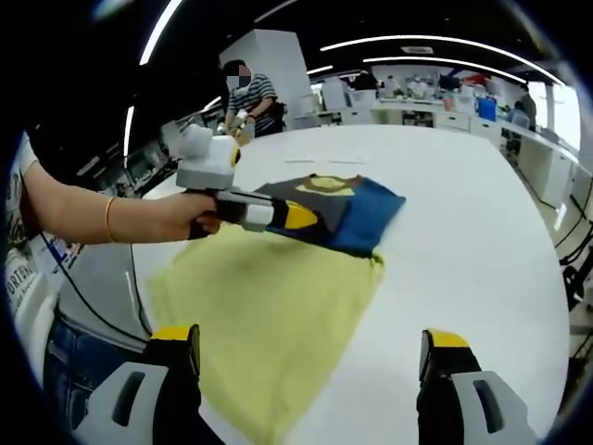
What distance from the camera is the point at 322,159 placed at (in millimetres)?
556

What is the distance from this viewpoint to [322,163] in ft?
1.736

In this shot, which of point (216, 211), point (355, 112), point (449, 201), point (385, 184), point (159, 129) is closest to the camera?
point (216, 211)

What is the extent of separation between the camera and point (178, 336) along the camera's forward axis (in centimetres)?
7.4

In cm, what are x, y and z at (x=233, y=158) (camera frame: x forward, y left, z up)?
(20.1, 8.4, 9.1)

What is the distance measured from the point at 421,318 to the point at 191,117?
21.399 ft

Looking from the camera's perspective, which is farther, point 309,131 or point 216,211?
point 309,131

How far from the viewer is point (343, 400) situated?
117 mm

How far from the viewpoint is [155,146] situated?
3.779 meters

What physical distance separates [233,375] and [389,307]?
6.70 inches

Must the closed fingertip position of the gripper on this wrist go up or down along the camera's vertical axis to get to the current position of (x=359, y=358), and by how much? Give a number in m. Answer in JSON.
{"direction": "down", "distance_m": 0.050}

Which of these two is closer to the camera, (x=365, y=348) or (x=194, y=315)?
(x=365, y=348)

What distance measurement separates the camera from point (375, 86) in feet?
10.721

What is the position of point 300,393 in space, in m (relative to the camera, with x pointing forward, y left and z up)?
(0.129, 0.005, -0.133)

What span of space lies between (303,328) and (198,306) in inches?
6.02

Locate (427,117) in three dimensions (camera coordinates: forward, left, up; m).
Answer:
(3.400, -2.912, 2.893)

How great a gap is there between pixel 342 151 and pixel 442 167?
0.320m

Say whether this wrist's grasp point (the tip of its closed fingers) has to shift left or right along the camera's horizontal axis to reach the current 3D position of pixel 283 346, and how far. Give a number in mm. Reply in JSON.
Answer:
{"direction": "left", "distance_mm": 34}

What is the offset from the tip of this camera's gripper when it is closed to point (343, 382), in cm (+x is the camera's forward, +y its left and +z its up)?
(0.2, -1.9, -6.6)

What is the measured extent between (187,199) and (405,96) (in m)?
5.669

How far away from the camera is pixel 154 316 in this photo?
8.88 inches

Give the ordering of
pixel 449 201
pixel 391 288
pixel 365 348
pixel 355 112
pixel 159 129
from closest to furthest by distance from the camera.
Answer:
pixel 365 348 < pixel 391 288 < pixel 449 201 < pixel 355 112 < pixel 159 129

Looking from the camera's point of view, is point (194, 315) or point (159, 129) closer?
point (194, 315)

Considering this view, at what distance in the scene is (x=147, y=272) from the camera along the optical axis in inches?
12.87

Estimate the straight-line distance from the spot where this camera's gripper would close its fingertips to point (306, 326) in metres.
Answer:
0.064

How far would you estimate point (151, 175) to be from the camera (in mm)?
3395

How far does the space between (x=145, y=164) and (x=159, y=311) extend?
18.807 ft
